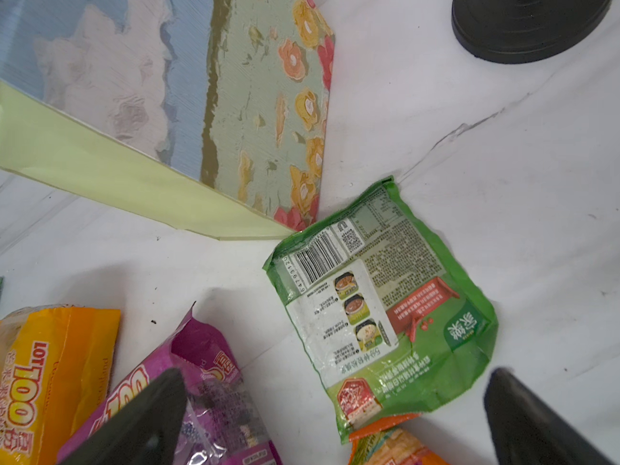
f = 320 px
[request] A cursor meant for the green packet @ column 393, row 319 was placed on the orange-yellow packet @ column 36, row 375 by mistake. Which direction, as seen in this photo, corrects it: left or right?
Options: left | right
[reply] right
[request] Suppose a fan blew on the orange-yellow packet @ column 36, row 375 from the side that faces the centre of the picture. Which way would it get pushed, right or left?
Options: right | left
[reply] left
